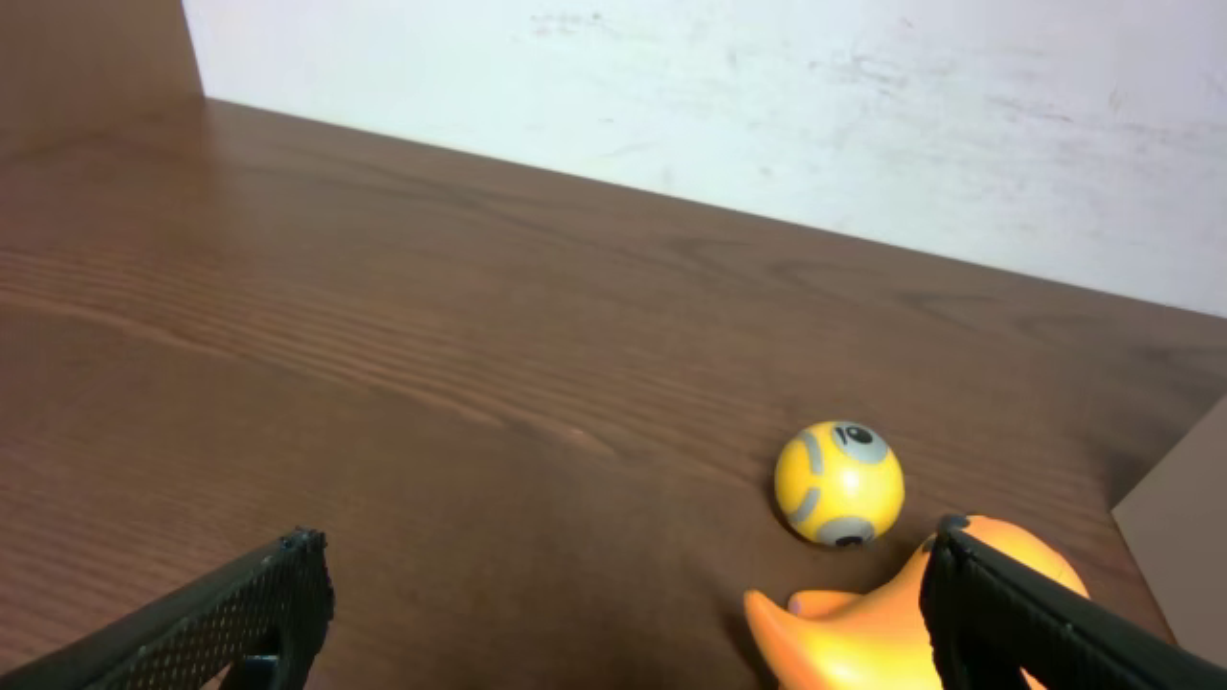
The real-world width of the yellow ball is close to 0.056 metres.
The distance separating the yellow ball at (836, 468) and the orange-yellow toy at (850, 641) is roughly 0.085 metres.
When the yellow ball and the orange-yellow toy at (850, 641) are compared by camera distance, the farther is the yellow ball.
